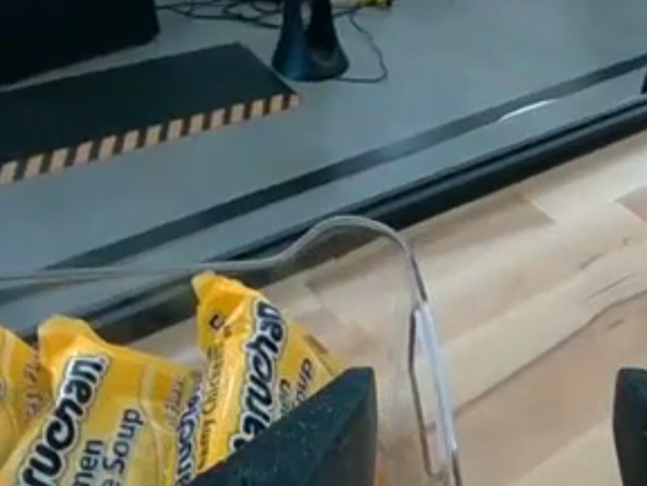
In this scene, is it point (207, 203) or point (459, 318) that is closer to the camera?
point (459, 318)

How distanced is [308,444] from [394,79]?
2.478 metres

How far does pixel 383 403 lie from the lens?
0.375 meters

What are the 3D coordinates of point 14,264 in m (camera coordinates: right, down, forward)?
(-0.696, 0.051, 1.778)

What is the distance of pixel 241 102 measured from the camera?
233.6 cm

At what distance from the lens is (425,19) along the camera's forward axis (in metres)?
2.857

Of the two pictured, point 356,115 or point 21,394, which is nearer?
point 21,394

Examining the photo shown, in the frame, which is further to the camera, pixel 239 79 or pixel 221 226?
pixel 239 79

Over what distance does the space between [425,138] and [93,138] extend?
95.4cm

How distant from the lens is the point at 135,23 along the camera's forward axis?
262.4 centimetres

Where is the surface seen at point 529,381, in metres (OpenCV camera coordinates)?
(0.111, 0.075, 0.381)

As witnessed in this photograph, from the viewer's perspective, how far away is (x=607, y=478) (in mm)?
332

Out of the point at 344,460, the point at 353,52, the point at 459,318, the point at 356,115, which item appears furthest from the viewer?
the point at 353,52

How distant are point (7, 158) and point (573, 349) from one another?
200.0 centimetres

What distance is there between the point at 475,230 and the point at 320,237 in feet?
0.341

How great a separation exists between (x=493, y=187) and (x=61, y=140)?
1.889 metres

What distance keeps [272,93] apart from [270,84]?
5.7 cm

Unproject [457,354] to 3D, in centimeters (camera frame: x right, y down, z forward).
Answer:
(7.5, 6.2, 39.8)

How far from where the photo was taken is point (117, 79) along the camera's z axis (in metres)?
2.456

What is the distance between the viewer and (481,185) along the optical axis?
506mm

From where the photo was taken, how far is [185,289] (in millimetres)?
432

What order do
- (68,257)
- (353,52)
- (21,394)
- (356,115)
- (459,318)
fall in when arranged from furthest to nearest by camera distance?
1. (353,52)
2. (356,115)
3. (68,257)
4. (459,318)
5. (21,394)

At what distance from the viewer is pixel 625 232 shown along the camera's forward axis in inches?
18.53
